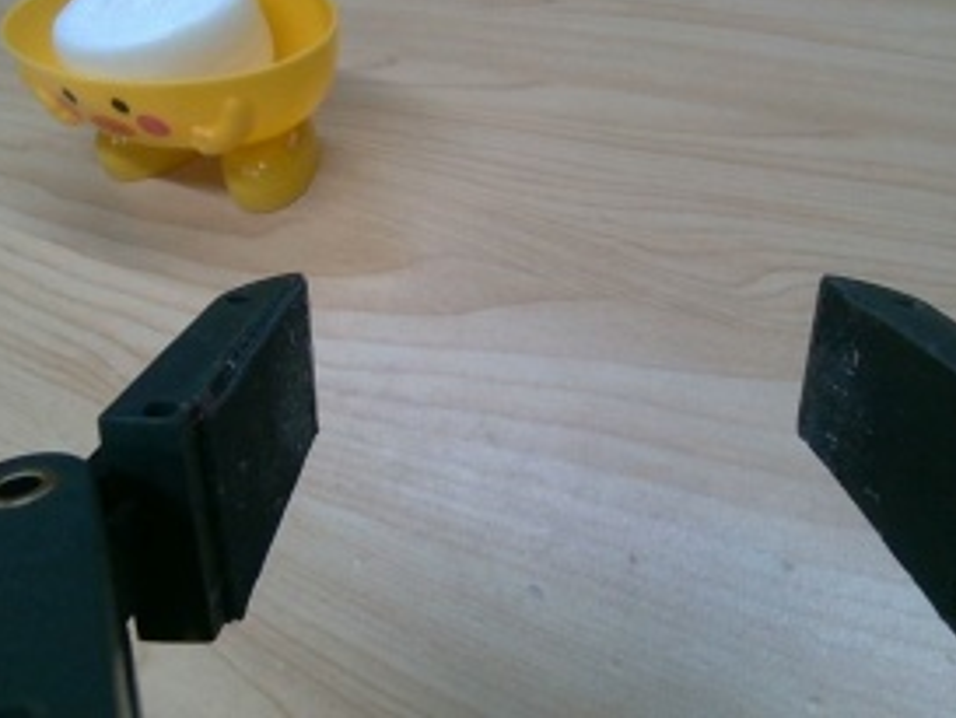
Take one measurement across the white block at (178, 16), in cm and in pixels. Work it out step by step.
Real span ~ 6.5 cm
Opposite edges: (49, 29), (262, 9)
Span in the image = sqrt((262 - 49)**2 + (29 - 9)**2) = 214 px
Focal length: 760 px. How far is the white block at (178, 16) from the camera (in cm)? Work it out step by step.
Depth = focal length * real span / span in the image = 760 * 6.5 / 214 = 23.1 cm
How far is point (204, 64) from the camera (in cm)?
23.2
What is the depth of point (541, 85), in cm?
29.4
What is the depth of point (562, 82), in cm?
29.4
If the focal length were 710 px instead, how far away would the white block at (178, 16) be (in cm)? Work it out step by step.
Depth = focal length * real span / span in the image = 710 * 6.5 / 214 = 21.6 cm
